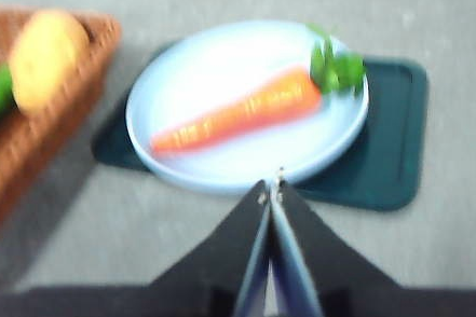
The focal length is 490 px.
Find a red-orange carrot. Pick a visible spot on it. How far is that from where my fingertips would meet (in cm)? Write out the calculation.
Where the fingertips would meet: at (274, 215), depth ≈ 12.3 cm
Red-orange carrot: at (289, 97), depth ≈ 38.0 cm
Forward = object depth − fingertip depth = 38.0 − 12.3 = 25.7 cm
Right of the fingertips ≈ 1.4 cm
Down from the fingertips ≈ -3.1 cm
Distance = √(forward² + right² + down²) = √(25.7² + 1.4² + (-3.1)²) = 25.9 cm
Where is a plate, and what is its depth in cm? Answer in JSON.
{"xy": [222, 63], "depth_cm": 46.1}
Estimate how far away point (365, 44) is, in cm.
48.2
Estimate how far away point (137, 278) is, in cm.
32.6
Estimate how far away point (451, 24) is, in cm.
49.0
